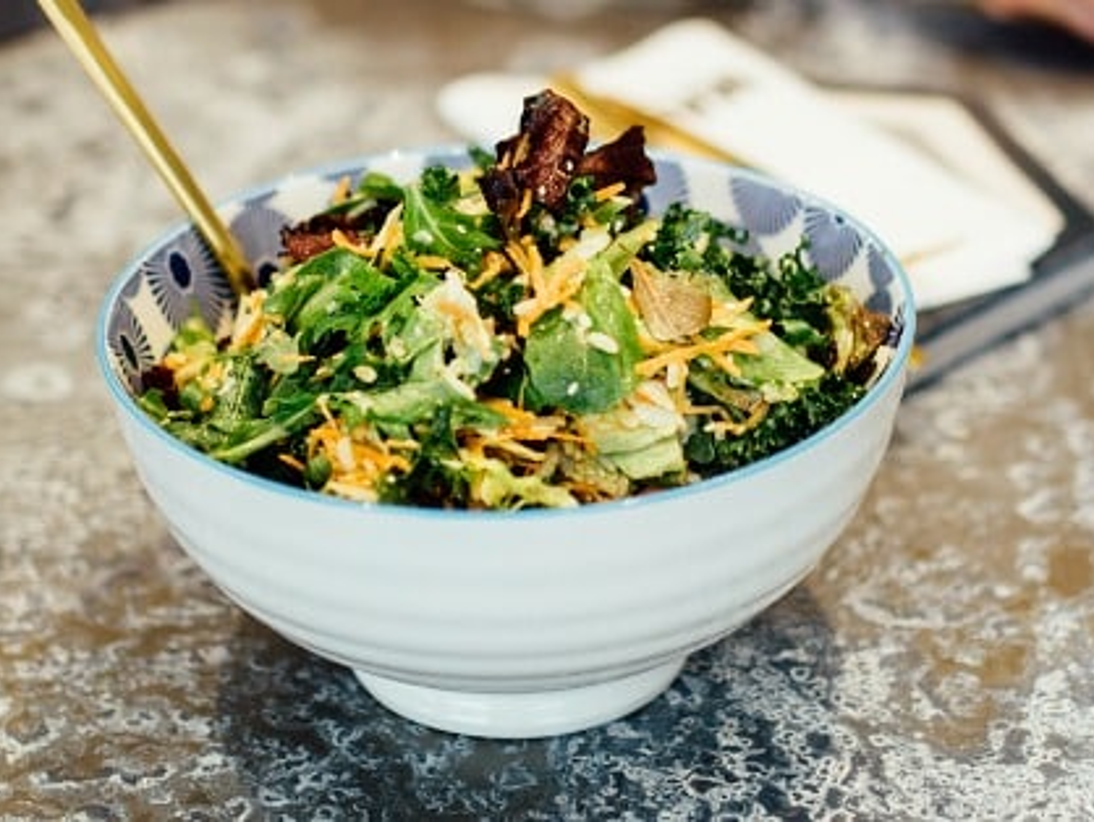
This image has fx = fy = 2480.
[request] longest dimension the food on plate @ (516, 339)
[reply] 0.162 m.
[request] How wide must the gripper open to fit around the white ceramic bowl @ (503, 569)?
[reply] 0.144 m, roughly.
